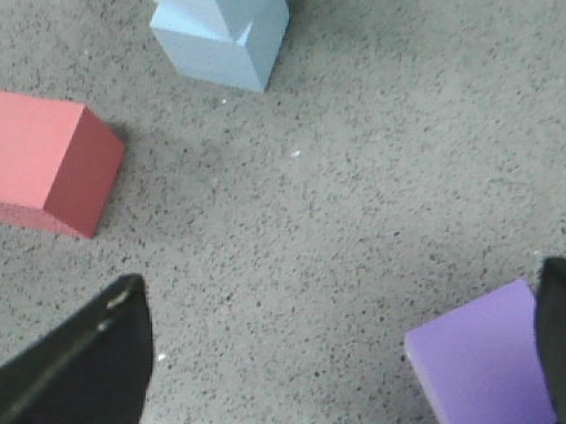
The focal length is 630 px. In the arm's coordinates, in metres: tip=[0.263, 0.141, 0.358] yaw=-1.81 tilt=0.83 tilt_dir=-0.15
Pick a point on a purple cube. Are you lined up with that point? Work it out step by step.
Purple cube: at (475, 361)
Spot straight below the gripper: (402, 410)
Gap right in the image ~ 0.035 m
Gap up in the image ~ 0.016 m
Image right, in the arm's axes = (cos(yaw), sin(yaw)) = (cos(-1.81), sin(-1.81)) = (-0.237, -0.972)
Image up, in the arm's axes = (-sin(yaw), cos(yaw)) = (0.972, -0.237)
Move = gap right * image right + gap up * image up = 0.035 * (-0.237, -0.972) + 0.016 * (0.972, -0.237) = (0.007, -0.038) m
New position = tip + move = (0.263, 0.141) + (0.007, -0.038) = (0.270, 0.103) m
Length of the move = sqrt(0.007**2 + (-0.038)**2) = 0.039 m
Lined up (within 0.02 m)? 0.039 >= 0.02, so no
